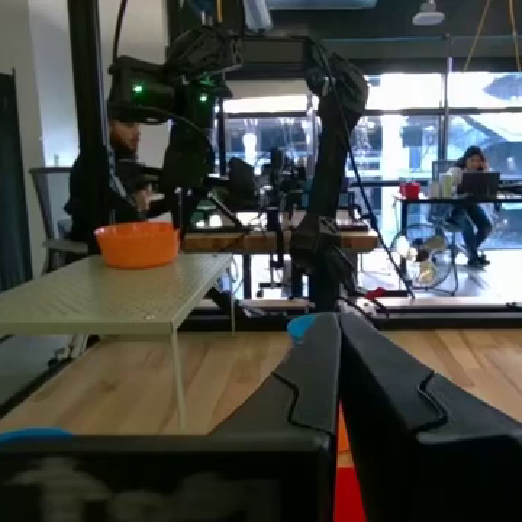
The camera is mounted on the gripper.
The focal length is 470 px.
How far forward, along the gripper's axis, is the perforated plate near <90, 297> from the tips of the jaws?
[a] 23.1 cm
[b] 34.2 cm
[b]
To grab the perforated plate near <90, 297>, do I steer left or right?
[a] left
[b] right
[a]
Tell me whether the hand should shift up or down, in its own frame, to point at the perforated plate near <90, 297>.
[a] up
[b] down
[b]
